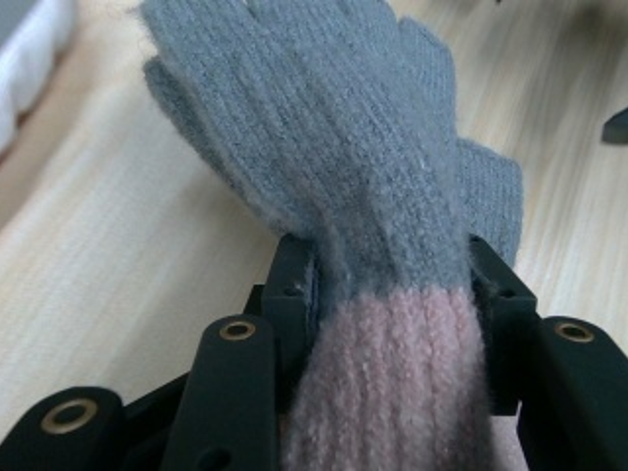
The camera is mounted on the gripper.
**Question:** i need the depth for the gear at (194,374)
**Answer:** I can't answer that: there isn't a gear in the photo.

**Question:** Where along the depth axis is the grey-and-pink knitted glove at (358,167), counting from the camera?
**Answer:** It's 8.4 centimeters away.

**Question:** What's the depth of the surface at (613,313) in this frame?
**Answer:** The depth is 16.8 centimeters.

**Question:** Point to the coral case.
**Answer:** I can't see the coral case here.

